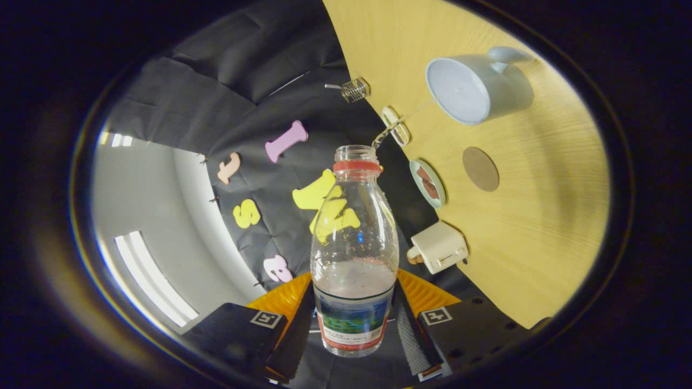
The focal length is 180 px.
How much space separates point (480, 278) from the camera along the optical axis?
467mm

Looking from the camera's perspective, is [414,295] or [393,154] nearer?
[414,295]

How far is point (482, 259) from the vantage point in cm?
41.3

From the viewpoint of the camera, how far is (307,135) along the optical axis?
893 mm

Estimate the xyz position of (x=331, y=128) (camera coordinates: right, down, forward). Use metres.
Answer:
(-0.103, -0.441, 0.857)

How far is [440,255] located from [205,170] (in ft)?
6.344

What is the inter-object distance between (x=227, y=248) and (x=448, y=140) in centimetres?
181.5

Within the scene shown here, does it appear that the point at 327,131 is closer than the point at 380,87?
No

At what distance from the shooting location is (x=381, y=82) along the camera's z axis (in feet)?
1.319

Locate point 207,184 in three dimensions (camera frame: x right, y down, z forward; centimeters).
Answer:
(-136.6, -18.3, 127.1)

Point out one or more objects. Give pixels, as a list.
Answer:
- desk [519,227]
- clear bottle [354,254]

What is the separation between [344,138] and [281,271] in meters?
1.056

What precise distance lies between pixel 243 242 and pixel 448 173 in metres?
1.393

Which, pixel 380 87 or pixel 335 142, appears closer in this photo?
pixel 380 87

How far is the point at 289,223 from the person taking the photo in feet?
3.290

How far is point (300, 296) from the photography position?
9.5 cm

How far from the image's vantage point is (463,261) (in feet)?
2.049

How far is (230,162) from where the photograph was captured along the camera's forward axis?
1084 mm
